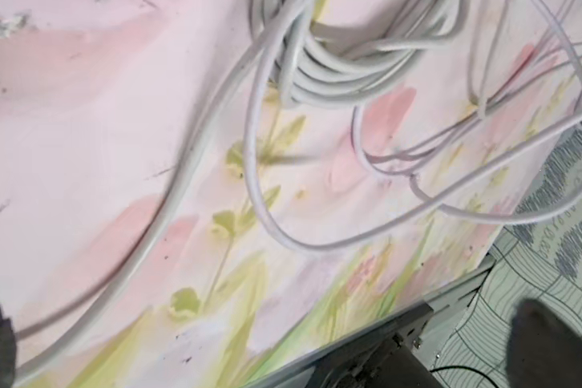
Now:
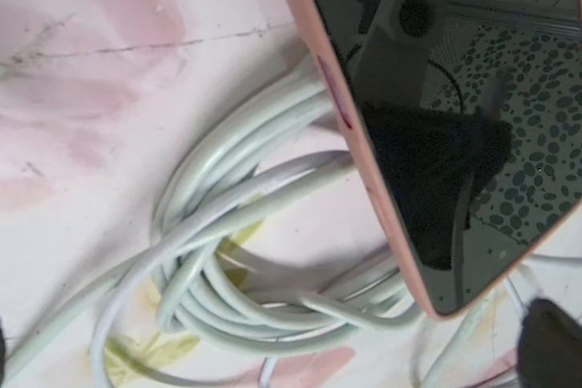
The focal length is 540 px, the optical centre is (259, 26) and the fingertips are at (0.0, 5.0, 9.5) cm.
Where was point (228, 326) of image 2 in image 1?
[330, 89]
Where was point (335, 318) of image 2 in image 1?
[406, 50]
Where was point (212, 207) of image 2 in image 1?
out of view
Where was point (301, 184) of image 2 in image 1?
out of view
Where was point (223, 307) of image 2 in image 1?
[325, 71]
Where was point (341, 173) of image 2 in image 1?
out of view
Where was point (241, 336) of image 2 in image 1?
[342, 94]
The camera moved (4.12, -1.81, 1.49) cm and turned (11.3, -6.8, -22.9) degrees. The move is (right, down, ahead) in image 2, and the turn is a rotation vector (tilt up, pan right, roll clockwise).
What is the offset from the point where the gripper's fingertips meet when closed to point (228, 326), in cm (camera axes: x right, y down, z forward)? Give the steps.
Match in image 1: (330, 89)
Lens distortion: small
Corrected for the turn = (330, 89) rotated by (-11.3, 6.8, 22.9) degrees = (346, 239)
Parallax in x = 346 - 228 = 118 px
Pixels from centre = 346 - 259 = 87 px
Depth = (focal length · move right - pixels from centre · move ahead) / parallax = (540 · 4.12 - 87 · 1.49) / 118 = (2224.8 - 129.63) / 118 = 2095.17 / 118 = 17.8 cm
Right of the camera ≈ -1.0 cm
Down from the camera ≈ 9.3 cm
Offset = (right, down, depth) - fingertips = (-1.0, 9.3, 17.8) - (0.0, 5.0, 9.5) = (-1.0, 4.3, 8.3) cm
Between the fingers? no
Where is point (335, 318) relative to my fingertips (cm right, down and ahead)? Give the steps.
Match in image 1: (406, 50)
Lens distortion: small
Corrected for the turn = (406, 50) rotated by (-11.3, 6.8, 22.9) degrees = (438, 234)
Parallax in x = 438 - 335 = 103 px
Pixels from centre = 438 - 259 = 179 px
Depth = (focal length · move right - pixels from centre · move ahead) / parallax = (540 · 4.12 - 179 · 1.49) / 103 = (2224.8 - 266.71) / 103 = 1958.09 / 103 = 19.0 cm
Right of the camera ≈ 2.7 cm
Down from the camera ≈ 9.7 cm
Offset = (right, down, depth) - fingertips = (2.7, 9.7, 19.0) - (0.0, 5.0, 9.5) = (2.7, 4.7, 9.5) cm
Between the fingers? no
